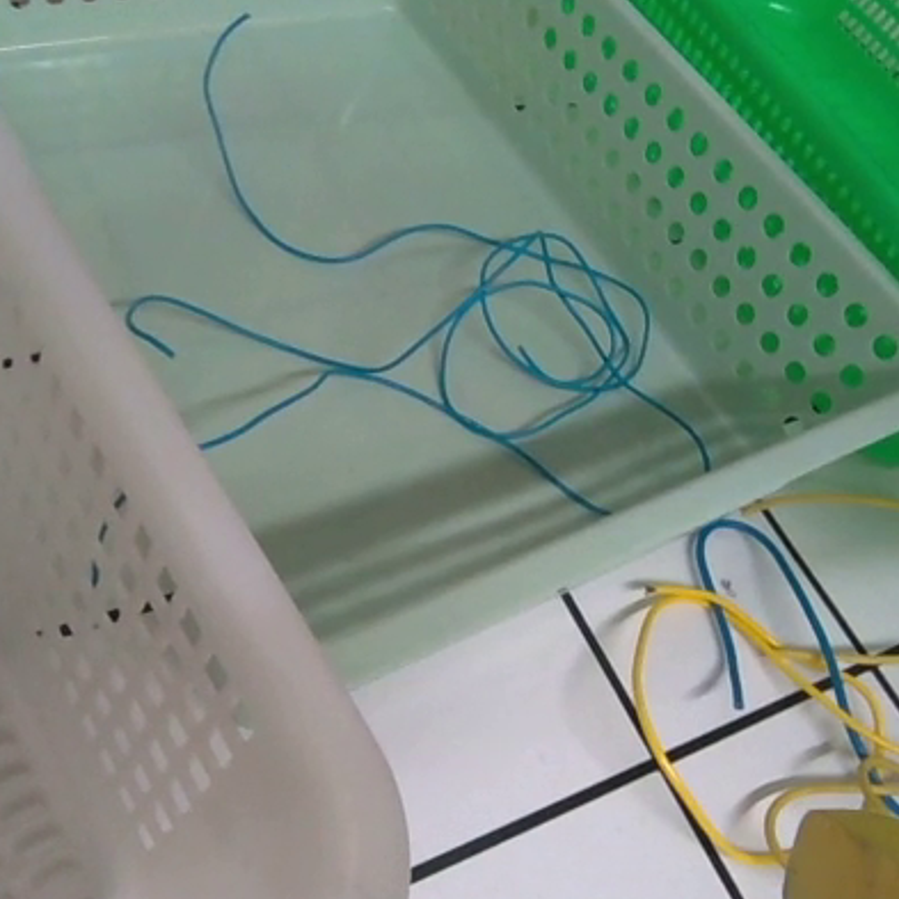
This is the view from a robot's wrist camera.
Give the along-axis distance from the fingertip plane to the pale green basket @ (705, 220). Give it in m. 0.294 m
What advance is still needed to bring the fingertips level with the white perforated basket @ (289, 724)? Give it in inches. 2.3 in
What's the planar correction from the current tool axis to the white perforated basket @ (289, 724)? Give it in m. 0.009 m left, 0.030 m down
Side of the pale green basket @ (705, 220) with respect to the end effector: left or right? right
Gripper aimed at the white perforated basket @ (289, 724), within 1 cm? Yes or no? no
